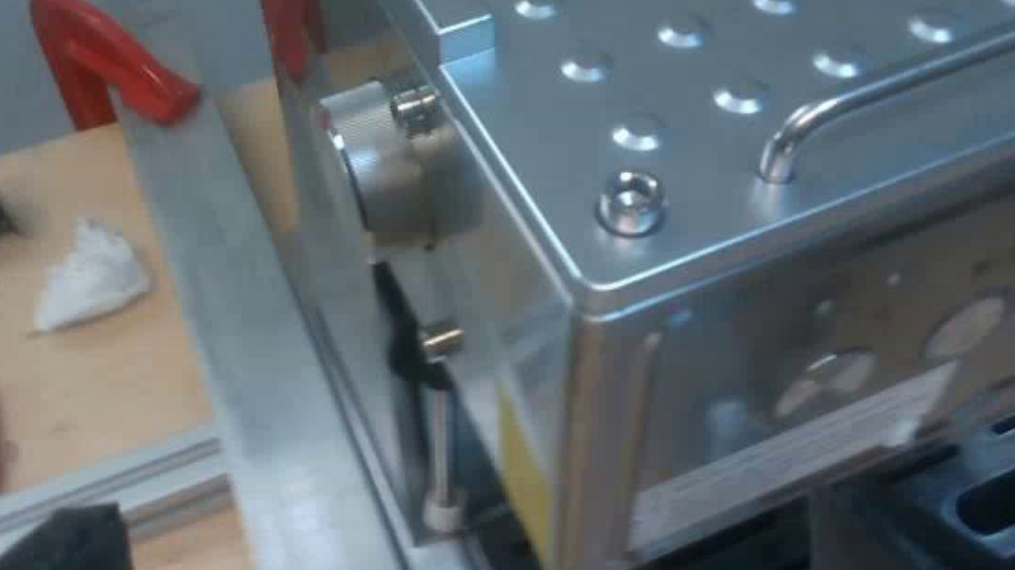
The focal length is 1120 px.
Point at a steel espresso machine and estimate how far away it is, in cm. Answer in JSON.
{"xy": [653, 272], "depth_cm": 16.0}
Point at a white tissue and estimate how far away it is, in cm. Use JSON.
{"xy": [99, 277], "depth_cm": 56.8}
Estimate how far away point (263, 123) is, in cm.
64.9
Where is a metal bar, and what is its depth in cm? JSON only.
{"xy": [988, 45], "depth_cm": 17.2}
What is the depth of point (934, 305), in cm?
19.8
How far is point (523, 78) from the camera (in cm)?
18.6
